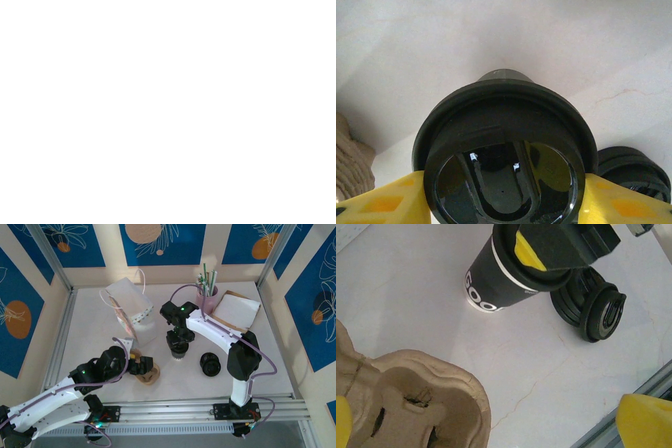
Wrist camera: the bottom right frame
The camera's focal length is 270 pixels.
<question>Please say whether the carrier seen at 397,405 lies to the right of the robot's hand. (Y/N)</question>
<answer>N</answer>
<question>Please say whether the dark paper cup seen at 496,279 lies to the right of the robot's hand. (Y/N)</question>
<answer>Y</answer>
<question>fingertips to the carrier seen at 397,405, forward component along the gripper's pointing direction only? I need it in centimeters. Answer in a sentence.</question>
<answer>Projected onto the approach axis, the distance from the fingertips to the carrier seen at 397,405 comes to 9.4 centimeters.</answer>
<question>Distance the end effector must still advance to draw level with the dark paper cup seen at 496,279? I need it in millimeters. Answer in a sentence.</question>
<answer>Looking down the gripper's axis, the fingertips are behind the dark paper cup seen at 496,279 by 170 millimeters.</answer>
